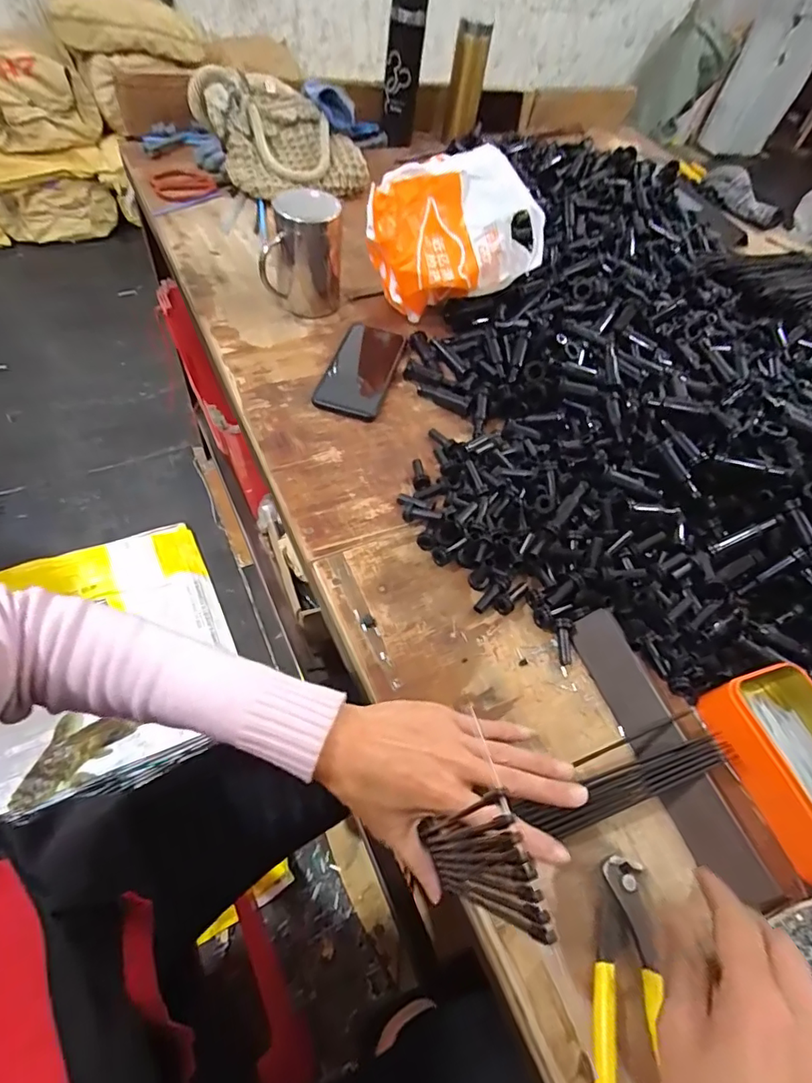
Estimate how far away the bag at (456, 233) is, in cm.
62.1
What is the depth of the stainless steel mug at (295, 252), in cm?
61.8
